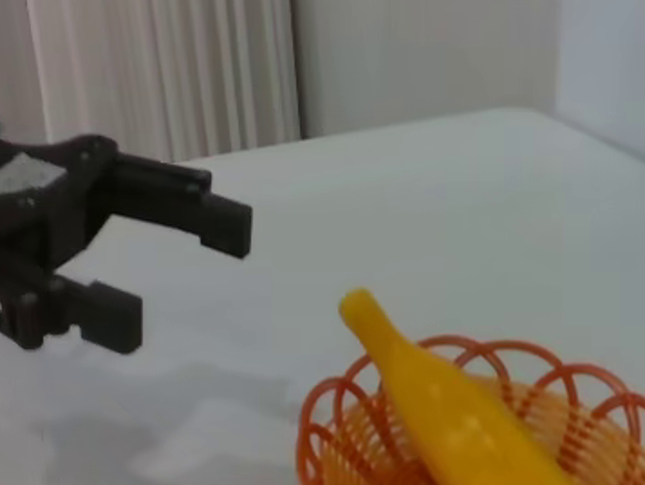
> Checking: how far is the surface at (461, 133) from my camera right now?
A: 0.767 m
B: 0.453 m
A
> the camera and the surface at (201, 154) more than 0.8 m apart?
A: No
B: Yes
B
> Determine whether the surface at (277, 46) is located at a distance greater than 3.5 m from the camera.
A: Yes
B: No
B
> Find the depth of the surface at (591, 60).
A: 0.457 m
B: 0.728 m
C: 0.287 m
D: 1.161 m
B
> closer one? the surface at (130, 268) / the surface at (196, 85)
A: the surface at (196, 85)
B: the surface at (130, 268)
B
